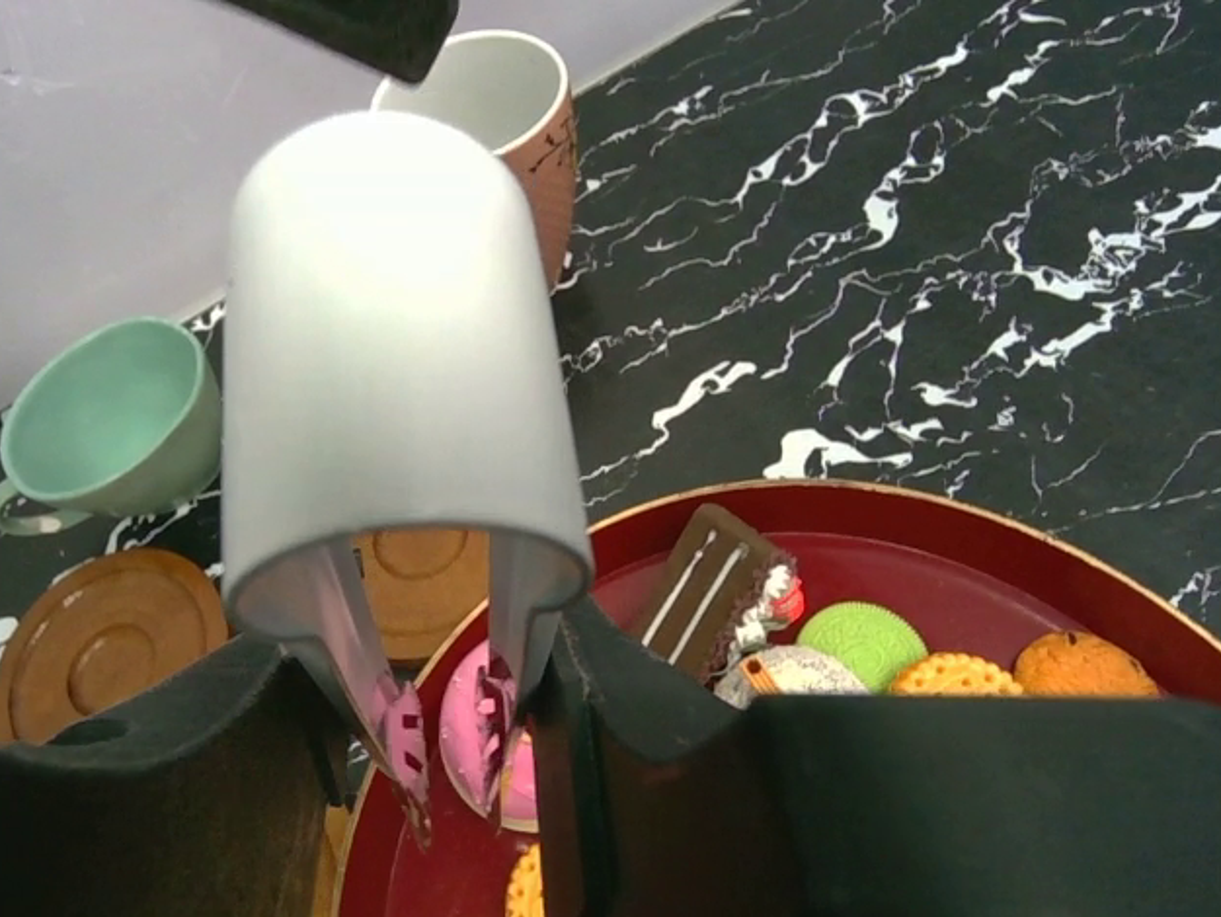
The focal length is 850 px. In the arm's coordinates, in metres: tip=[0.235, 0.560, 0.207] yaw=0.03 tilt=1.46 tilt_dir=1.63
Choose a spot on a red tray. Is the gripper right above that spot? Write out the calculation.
Red tray: at (982, 580)
Where the gripper would land: (442, 576)
Offset right in the image ≈ 0.150 m
Offset up in the image ≈ 0.065 m
Image right, in the arm's axes = (cos(yaw), sin(yaw)) = (cos(0.03), sin(0.03)) = (1.000, 0.030)
Image up, in the arm's axes = (-sin(yaw), cos(yaw)) = (-0.030, 1.000)
Move = offset right · image right + offset up · image up = 0.150 · (1.000, 0.030) + 0.065 · (-0.030, 1.000) = (0.148, 0.070) m
Goal = tip + move = (0.235, 0.560) + (0.148, 0.070) = (0.383, 0.630) m
Distance to move = √(0.148² + 0.070²) = 0.164 m
Lined up (within 0.02 m)? 0.164 ≥ 0.02, so no
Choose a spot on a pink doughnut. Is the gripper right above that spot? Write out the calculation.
Pink doughnut: at (459, 720)
Where the gripper would land: (442, 576)
Offset right in the image ≈ -0.035 m, after correcting for the viewing angle (in raw pixels, the point is right of the landing spot)
Offset up in the image ≈ 0.021 m, after correcting for the viewing angle (in raw pixels, the point is below the landing spot)
Image right, in the arm's axes = (cos(yaw), sin(yaw)) = (cos(0.03), sin(0.03)) = (1.000, 0.030)
Image up, in the arm's axes = (-sin(yaw), cos(yaw)) = (-0.030, 1.000)
Move = offset right · image right + offset up · image up = -0.035 · (1.000, 0.030) + 0.021 · (-0.030, 1.000) = (-0.036, 0.020) m
Goal = tip + move = (0.235, 0.560) + (-0.036, 0.020) = (0.199, 0.580) m
Distance to move = √((-0.036)² + 0.020²) = 0.041 m
Lined up (within 0.02 m)? 0.041 ≥ 0.02, so no
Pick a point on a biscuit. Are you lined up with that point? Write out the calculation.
Biscuit: at (1073, 664)
Where the gripper would land: (442, 576)
Offset right in the image ≈ 0.166 m
Offset up in the image ≈ 0.030 m, after correcting for the viewing angle (in raw pixels, the point is below the landing spot)
Image right, in the arm's axes = (cos(yaw), sin(yaw)) = (cos(0.03), sin(0.03)) = (1.000, 0.030)
Image up, in the arm's axes = (-sin(yaw), cos(yaw)) = (-0.030, 1.000)
Move = offset right · image right + offset up · image up = 0.166 · (1.000, 0.030) + 0.030 · (-0.030, 1.000) = (0.165, 0.035) m
Goal = tip + move = (0.235, 0.560) + (0.165, 0.035) = (0.400, 0.595) m
Distance to move = √(0.165² + 0.035²) = 0.169 m
Lined up (within 0.02 m)? 0.169 ≥ 0.02, so no
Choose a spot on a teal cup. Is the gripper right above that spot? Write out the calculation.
Teal cup: at (69, 453)
Where the gripper would land: (442, 576)
Offset right in the image ≈ -0.214 m
Offset up in the image ≈ 0.151 m
Image right, in the arm's axes = (cos(yaw), sin(yaw)) = (cos(0.03), sin(0.03)) = (1.000, 0.030)
Image up, in the arm's axes = (-sin(yaw), cos(yaw)) = (-0.030, 1.000)
Move = offset right · image right + offset up · image up = -0.214 · (1.000, 0.030) + 0.151 · (-0.030, 1.000) = (-0.219, 0.145) m
Goal = tip + move = (0.235, 0.560) + (-0.219, 0.145) = (0.016, 0.705) m
Distance to move = √((-0.219)² + 0.145²) = 0.263 m
Lined up (within 0.02 m)? 0.263 ≥ 0.02, so no
